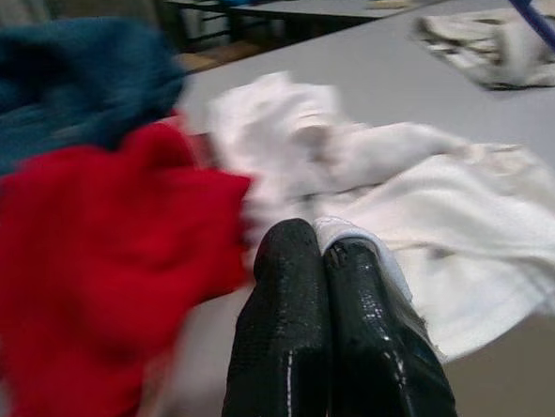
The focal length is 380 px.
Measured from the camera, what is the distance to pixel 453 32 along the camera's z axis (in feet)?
2.333

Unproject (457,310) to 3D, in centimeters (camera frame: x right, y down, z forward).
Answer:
(11.0, 6.3, 23.0)

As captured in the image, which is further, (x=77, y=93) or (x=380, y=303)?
(x=77, y=93)

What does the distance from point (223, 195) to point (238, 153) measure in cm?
9.8

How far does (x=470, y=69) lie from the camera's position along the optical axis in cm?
56.4

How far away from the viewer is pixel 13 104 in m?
0.359

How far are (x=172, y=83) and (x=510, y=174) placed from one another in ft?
1.056

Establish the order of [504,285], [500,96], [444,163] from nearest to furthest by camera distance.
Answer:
1. [504,285]
2. [444,163]
3. [500,96]

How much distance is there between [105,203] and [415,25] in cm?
78.1

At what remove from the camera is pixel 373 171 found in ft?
1.042

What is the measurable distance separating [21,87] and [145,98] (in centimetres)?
11.4

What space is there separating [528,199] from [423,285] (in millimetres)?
124

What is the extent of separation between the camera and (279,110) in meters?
0.343

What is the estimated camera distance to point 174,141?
271 millimetres

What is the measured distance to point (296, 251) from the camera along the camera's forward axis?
7.7 cm

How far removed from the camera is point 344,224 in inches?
3.57

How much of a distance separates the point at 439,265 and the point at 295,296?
221 mm

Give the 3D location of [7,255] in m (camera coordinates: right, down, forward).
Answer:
(-0.148, 0.026, 0.212)

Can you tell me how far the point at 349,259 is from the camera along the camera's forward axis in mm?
73

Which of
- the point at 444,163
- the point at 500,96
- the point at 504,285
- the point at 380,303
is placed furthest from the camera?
the point at 500,96

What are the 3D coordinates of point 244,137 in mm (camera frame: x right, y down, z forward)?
(-29, -61, 335)

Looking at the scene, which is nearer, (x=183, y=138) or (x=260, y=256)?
(x=260, y=256)

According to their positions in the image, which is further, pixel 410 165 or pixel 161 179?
pixel 410 165
